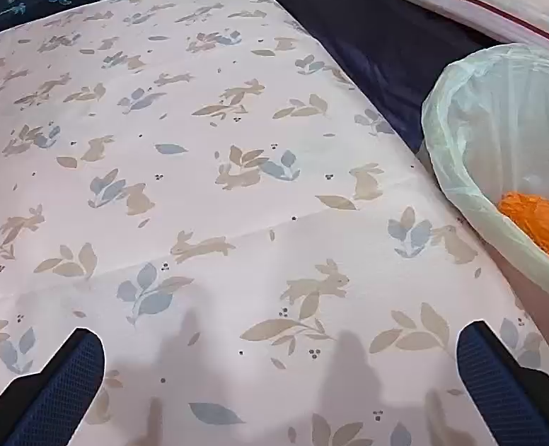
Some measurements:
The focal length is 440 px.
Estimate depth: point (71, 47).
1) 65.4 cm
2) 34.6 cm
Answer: 2)
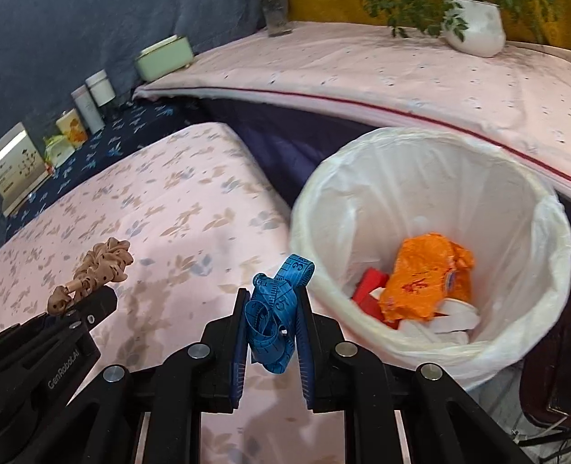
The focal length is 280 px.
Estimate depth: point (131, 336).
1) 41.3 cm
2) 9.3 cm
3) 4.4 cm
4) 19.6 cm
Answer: 4)
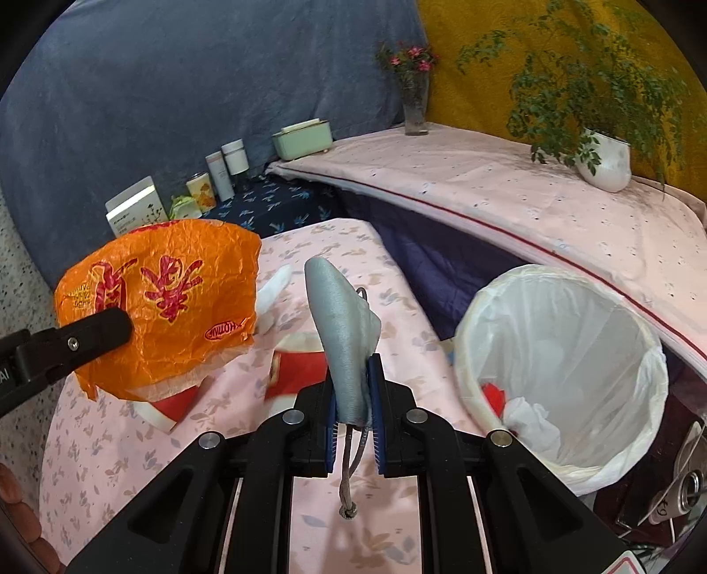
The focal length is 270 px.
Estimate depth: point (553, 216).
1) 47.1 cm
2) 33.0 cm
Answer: 2)
